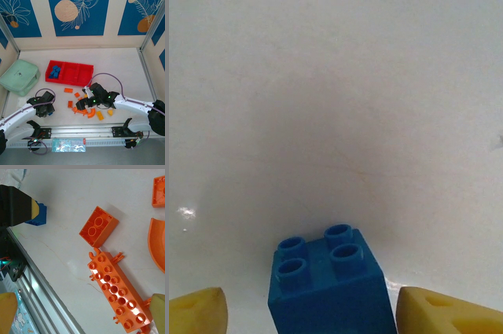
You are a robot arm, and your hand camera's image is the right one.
What distance lies between the blue studded brick seen at (333, 314) and the tips of the gripper (millimetres)?
Answer:
14 mm
